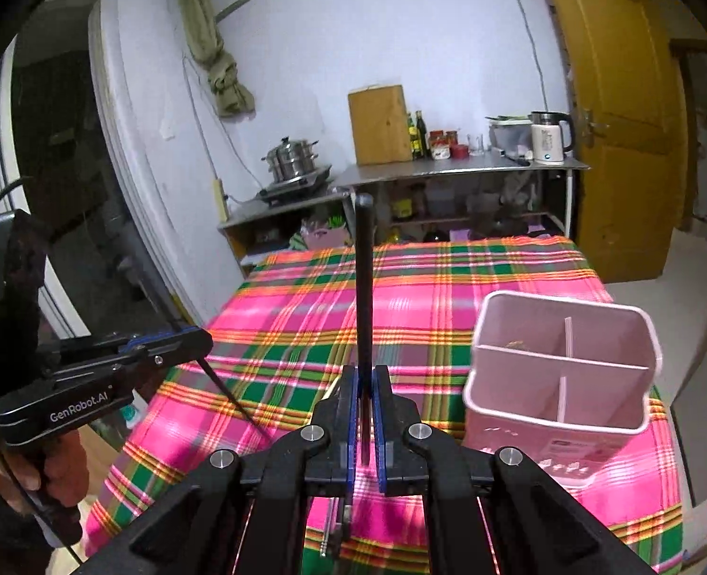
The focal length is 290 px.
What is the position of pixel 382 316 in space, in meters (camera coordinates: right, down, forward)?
(0.043, 0.043, 0.438)

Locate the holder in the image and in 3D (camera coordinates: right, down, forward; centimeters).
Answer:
(529, 437), at (12.3, 10.4, 15.8)

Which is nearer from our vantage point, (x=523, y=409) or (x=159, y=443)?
(x=523, y=409)

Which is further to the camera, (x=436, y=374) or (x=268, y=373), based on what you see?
(x=268, y=373)

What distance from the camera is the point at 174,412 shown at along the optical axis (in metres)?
0.367

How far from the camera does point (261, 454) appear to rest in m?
0.070

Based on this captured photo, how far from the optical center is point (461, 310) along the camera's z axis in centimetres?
40.9

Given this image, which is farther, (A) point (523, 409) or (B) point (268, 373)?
(B) point (268, 373)

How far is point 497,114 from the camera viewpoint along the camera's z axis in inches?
48.78

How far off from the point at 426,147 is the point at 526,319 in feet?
4.720

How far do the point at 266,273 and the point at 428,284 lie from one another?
0.397 metres

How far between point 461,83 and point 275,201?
1.169 meters

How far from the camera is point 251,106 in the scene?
145.0 cm

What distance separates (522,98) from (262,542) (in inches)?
71.15

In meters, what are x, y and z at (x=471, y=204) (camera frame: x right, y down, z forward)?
(0.628, -0.452, 1.440)

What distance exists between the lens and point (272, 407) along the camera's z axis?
34.9 centimetres

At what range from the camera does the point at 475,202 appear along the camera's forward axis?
142.6 cm

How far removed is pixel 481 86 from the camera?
1179 millimetres
